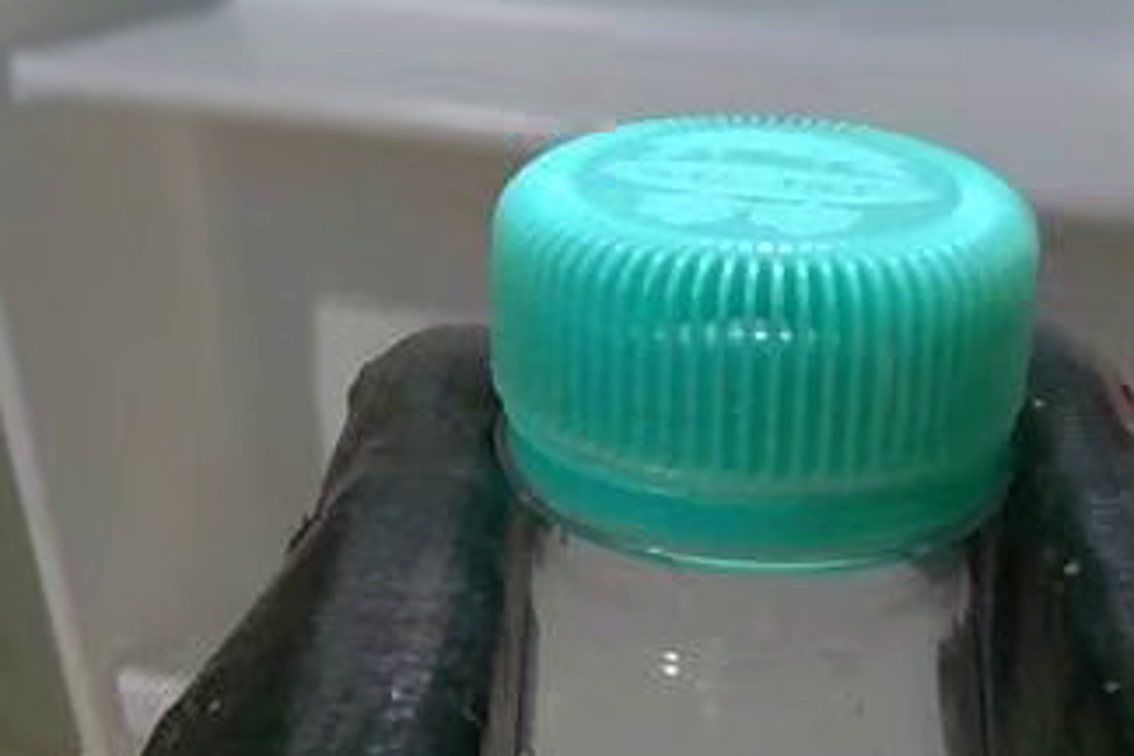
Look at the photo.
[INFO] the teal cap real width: 3cm
